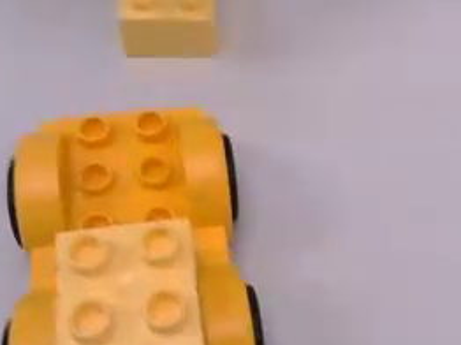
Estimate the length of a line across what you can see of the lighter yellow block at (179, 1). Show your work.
Real span ≈ 3.3 cm
Endpoints: (118, 1), (215, 1)
Span in the image = 215 − 118 = 97 px
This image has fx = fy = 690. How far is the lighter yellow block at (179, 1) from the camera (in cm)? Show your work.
Depth = focal length × real span / span in the image = 690 × 3.3 / 97 = 23.5 cm
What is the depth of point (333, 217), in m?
0.218
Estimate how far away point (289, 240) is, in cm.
21.2
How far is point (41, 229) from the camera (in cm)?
17.8
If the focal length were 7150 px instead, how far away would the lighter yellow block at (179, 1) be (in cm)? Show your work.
Depth = focal length × real span / span in the image = 7150 × 3.3 / 97 = 243.2 cm
